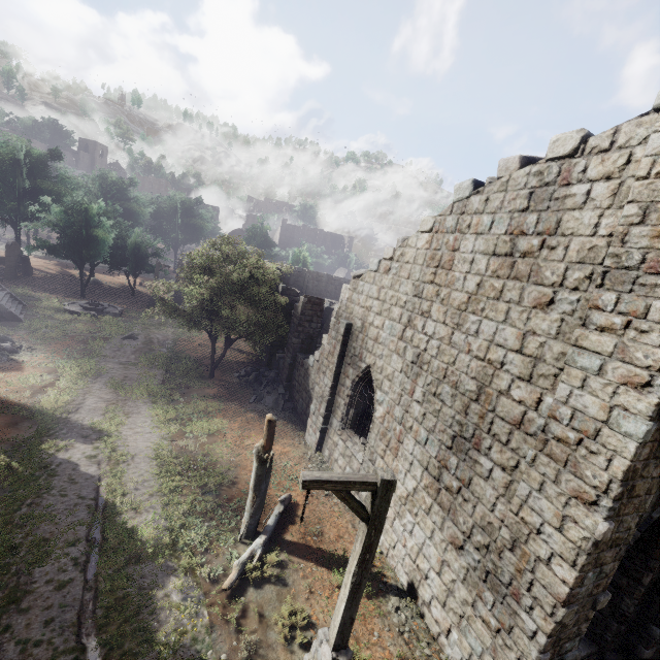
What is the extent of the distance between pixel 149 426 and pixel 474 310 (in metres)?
13.0

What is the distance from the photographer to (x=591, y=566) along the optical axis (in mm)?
5270

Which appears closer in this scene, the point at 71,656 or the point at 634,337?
the point at 634,337

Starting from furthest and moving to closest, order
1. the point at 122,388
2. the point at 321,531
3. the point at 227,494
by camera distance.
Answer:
the point at 122,388
the point at 227,494
the point at 321,531

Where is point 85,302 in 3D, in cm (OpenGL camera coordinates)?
(-2043, 228, -2753)

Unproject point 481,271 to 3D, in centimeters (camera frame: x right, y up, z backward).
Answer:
(361, 139, -789)

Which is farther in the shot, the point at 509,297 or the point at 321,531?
the point at 321,531

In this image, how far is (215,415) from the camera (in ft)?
51.4

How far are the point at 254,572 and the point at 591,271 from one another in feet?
32.2

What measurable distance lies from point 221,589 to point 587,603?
7461 mm

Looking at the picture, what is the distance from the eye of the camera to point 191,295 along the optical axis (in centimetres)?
1627

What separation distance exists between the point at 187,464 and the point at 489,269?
11416 mm

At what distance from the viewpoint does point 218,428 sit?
14516mm

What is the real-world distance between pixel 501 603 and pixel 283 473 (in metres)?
8.00

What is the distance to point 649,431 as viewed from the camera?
15.2 ft

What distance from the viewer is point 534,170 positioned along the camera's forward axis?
687 centimetres

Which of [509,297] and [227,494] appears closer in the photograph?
[509,297]

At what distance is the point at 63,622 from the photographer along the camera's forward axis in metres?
6.54

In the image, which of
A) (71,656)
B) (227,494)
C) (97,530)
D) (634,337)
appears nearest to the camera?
(634,337)

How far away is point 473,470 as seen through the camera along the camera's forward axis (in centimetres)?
745

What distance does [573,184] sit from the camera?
6.12 metres

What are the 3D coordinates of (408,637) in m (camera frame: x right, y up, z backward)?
(1.82, -7.09, -7.60)

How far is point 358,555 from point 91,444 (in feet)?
36.0
